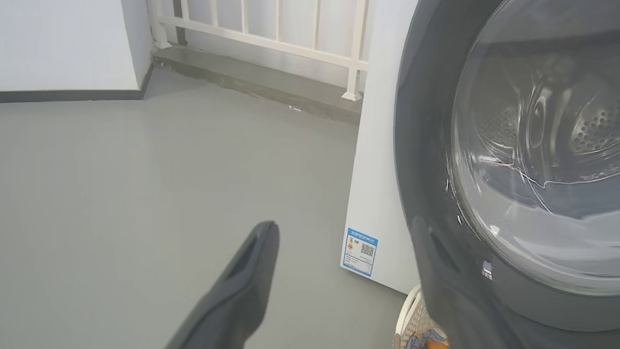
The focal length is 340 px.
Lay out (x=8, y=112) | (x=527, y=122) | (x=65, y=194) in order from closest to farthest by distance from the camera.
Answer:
(x=527, y=122) < (x=65, y=194) < (x=8, y=112)

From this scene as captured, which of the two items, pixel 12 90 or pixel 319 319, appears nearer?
pixel 319 319

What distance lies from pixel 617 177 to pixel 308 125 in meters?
1.002

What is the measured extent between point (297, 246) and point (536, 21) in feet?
1.994

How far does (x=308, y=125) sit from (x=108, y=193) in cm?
66.6

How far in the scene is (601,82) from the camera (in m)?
0.370

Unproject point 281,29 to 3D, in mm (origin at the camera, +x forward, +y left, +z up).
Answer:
(1364, 111, 572)

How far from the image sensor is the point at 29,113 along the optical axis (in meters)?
1.259

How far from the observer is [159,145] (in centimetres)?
111.6

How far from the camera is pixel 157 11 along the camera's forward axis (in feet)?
5.031

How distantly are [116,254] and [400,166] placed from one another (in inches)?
23.67

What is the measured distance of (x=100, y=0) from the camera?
1.116 metres

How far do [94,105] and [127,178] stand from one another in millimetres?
546

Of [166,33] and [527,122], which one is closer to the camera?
[527,122]

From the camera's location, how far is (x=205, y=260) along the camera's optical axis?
737 mm

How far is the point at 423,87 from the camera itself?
428 millimetres

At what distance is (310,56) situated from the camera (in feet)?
4.420

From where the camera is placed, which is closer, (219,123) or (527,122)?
(527,122)

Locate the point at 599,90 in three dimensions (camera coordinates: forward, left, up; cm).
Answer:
(37.5, -35.6, 10.3)

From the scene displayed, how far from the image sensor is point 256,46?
152.4cm

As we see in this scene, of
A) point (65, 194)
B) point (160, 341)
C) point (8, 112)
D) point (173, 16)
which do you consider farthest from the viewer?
point (173, 16)

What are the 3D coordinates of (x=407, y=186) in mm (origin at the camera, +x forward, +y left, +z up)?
(506, -146, -19)

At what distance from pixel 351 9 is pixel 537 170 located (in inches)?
37.61
